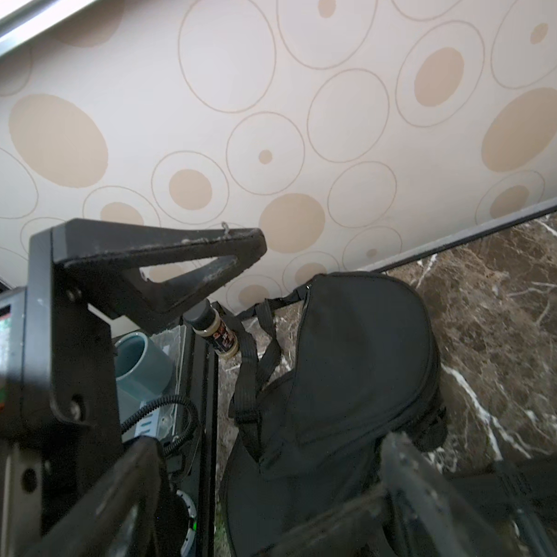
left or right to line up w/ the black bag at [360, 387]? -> right
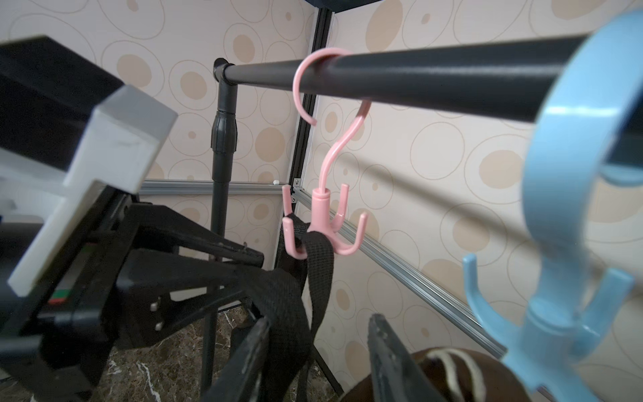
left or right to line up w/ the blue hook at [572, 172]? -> right
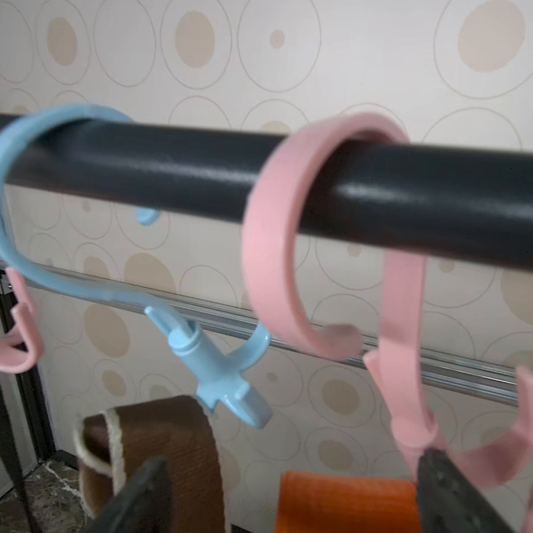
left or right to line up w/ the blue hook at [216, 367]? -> left
